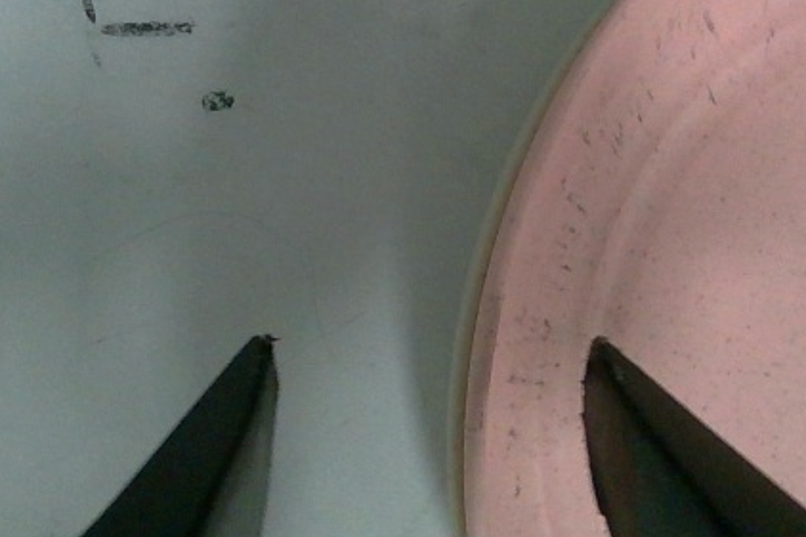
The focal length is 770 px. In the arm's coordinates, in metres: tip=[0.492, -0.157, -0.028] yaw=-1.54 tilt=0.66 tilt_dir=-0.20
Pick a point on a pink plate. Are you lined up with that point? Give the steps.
Pink plate: at (766, 209)
Spot straight below the gripper: (338, 317)
Error right in the picture ≈ 0.088 m
Error up in the picture ≈ 0.023 m
Picture right, in the arm's axes = (cos(yaw), sin(yaw)) = (cos(-1.54), sin(-1.54)) = (0.031, -1.000)
Picture up, in the arm's axes = (-sin(yaw), cos(yaw)) = (1.000, 0.031)
Move = error right × picture right + error up × picture up = 0.088 × (0.031, -1.000) + 0.023 × (1.000, 0.031) = (0.026, -0.087) m
Target = tip + move = (0.492, -0.157) + (0.026, -0.087) = (0.518, -0.244) m
Length of the move = √(0.026² + (-0.087)²) = 0.091 m
Lined up (within 0.02 m)? 0.091 ≥ 0.02, so no
